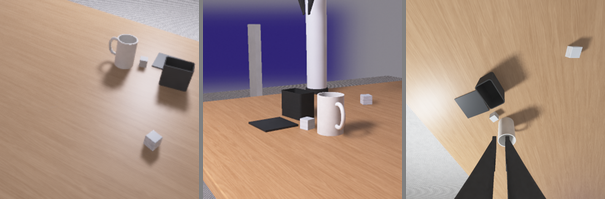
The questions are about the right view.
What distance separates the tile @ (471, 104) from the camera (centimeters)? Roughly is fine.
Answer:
46 centimeters
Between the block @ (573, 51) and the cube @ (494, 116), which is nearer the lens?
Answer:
the block
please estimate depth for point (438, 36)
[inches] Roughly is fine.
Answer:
14 inches
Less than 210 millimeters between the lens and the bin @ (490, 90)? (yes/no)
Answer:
no
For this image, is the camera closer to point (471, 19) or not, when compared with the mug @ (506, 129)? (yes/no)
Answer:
yes
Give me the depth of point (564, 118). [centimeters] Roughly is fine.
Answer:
51 centimeters
